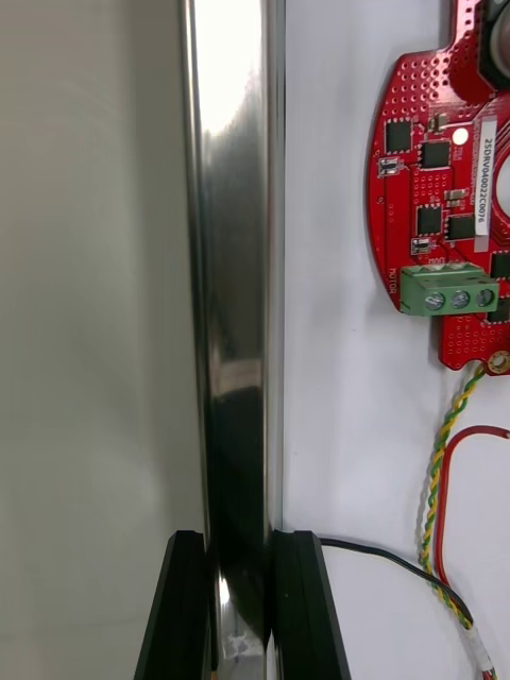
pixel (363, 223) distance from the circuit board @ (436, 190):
0.8 inches
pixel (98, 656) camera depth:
5.4 inches
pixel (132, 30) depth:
3.4 inches
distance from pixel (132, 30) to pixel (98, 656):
7.0 inches
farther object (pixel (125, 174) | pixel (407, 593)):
pixel (407, 593)
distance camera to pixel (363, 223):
4.1 inches
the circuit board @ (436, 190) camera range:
4.0 inches
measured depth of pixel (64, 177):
3.6 inches
